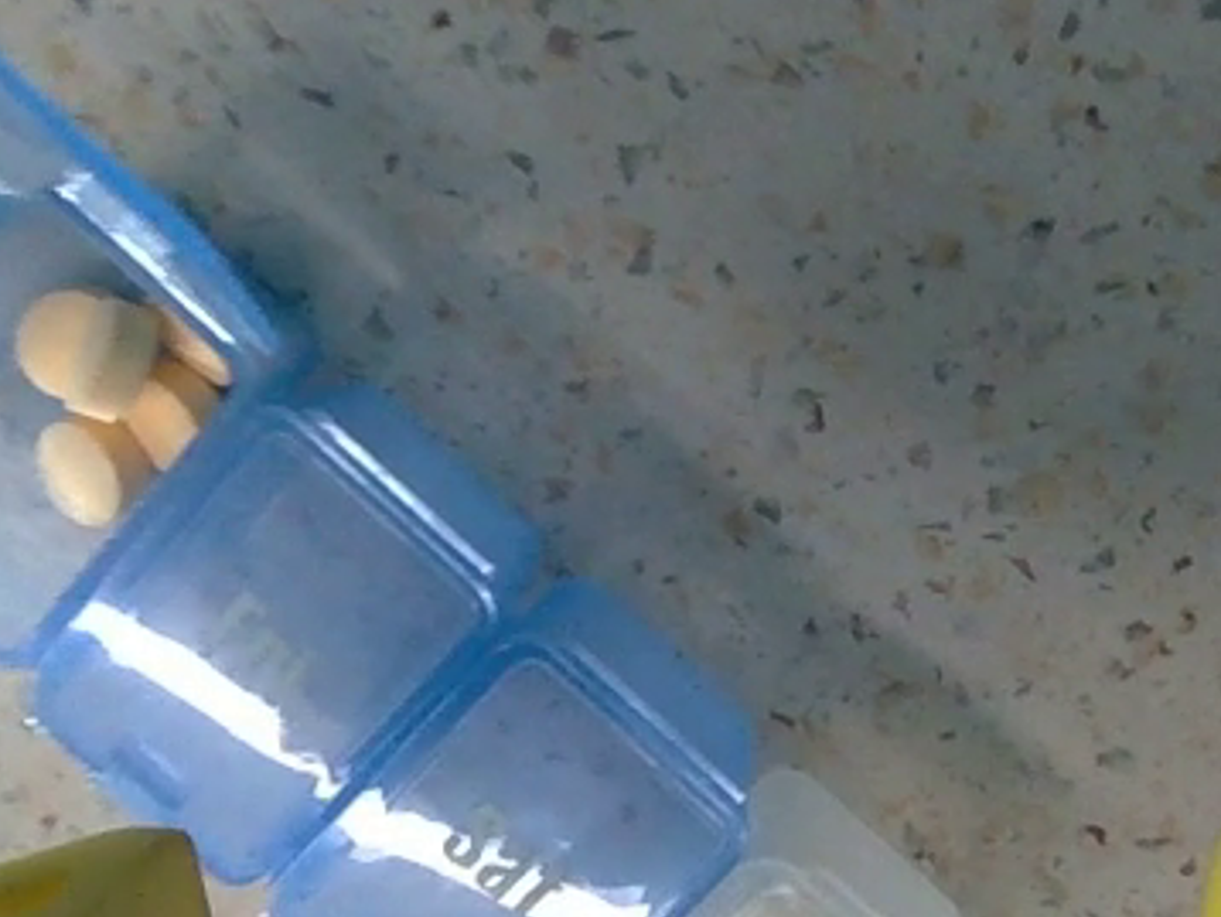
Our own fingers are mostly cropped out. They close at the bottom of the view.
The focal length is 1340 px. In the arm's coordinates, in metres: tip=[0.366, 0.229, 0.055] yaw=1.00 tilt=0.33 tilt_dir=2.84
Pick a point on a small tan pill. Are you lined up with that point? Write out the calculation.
Small tan pill: pixel (97, 468)
Where the gripper would land: (723, 750)
Error right in the picture ≈ -0.060 m
Error up in the picture ≈ 0.023 m
Picture right, in the arm's axes = (cos(yaw), sin(yaw)) = (cos(1.00), sin(1.00)) = (0.540, 0.841)
Picture up, in the arm's axes = (-sin(yaw), cos(yaw)) = (-0.841, 0.540)
Move = error right * picture right + error up * picture up = -0.060 * (0.540, 0.841) + 0.023 * (-0.841, 0.540) = (-0.052, -0.038) m
Goal = tip + move = (0.366, 0.229) + (-0.052, -0.038) = (0.314, 0.191) m
Length of the move = sqrt((-0.052)^2 + (-0.038)^2) = 0.064 m
Lined up (within 0.02 m)? 0.064 >= 0.02, so no
